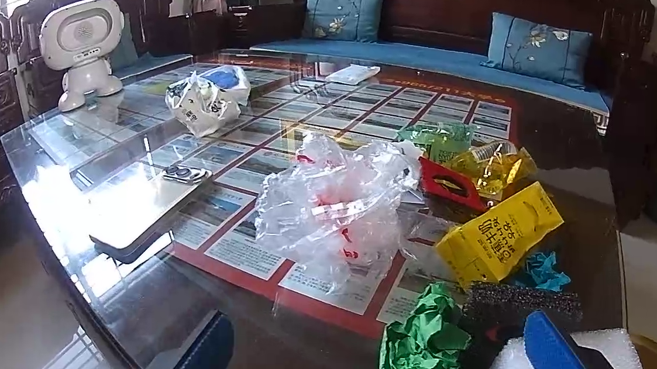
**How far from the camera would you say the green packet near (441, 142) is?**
438 millimetres

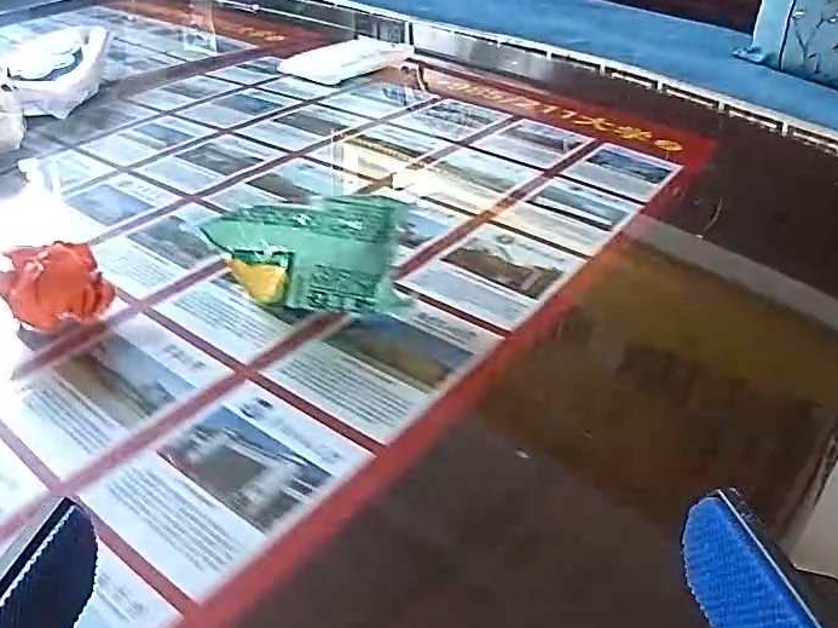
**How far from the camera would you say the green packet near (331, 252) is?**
367 millimetres

